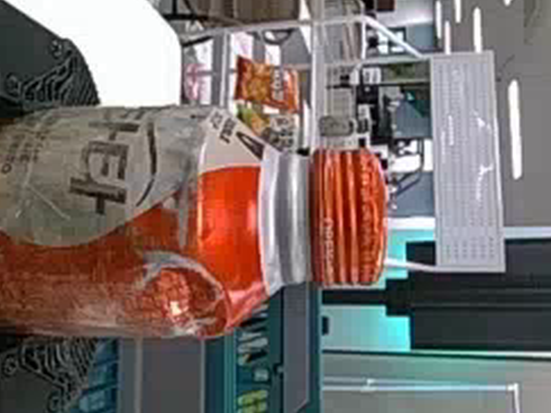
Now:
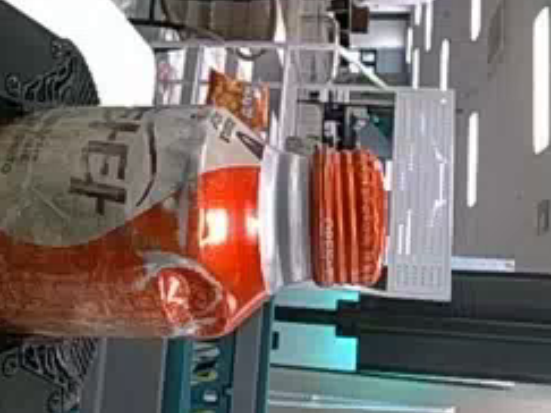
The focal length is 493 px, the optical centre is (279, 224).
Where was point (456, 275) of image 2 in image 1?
[510, 245]
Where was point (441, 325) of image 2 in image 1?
[497, 298]
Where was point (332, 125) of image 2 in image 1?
[365, 109]
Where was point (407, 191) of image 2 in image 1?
[448, 165]
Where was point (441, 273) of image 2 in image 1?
[492, 244]
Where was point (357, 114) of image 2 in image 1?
[390, 95]
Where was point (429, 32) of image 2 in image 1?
[459, 3]
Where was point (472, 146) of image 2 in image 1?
[514, 115]
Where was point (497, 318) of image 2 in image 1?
out of view
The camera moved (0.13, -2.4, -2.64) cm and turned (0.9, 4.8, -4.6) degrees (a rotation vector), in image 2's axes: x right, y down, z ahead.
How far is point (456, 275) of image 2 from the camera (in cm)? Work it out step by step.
Match in image 1: (510, 245)
Lens distortion: small
Without the rotation = (510, 245) rotated by (-0.9, -4.8, 4.6) degrees = (459, 268)
Disparity in y = 268 − 275 = -7 px, too small to triangulate
Estimated depth ≈ 160.5 cm
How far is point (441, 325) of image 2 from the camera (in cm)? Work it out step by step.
Match in image 1: (497, 298)
Lens distortion: small
Without the rotation = (497, 298) rotated by (-0.9, -4.8, 4.6) degrees = (443, 319)
Disparity in y = 319 − 325 = -6 px, too small to triangulate
Estimated depth ≈ 145.9 cm
